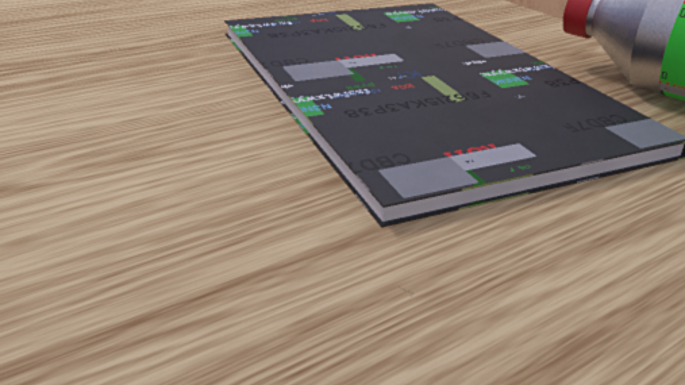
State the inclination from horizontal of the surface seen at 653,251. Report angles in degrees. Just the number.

0

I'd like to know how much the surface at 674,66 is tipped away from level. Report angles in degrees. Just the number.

76

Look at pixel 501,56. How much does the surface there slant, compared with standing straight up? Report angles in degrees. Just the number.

90

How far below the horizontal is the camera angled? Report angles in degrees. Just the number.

32

